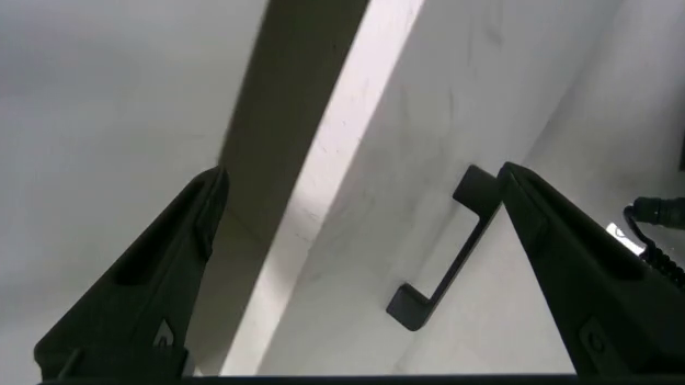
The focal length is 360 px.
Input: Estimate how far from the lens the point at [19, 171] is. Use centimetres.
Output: 10.7 cm.
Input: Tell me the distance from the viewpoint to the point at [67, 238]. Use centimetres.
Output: 12.5 cm.
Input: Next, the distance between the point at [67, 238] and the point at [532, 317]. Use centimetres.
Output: 61.3 cm.
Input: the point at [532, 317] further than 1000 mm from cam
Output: No.
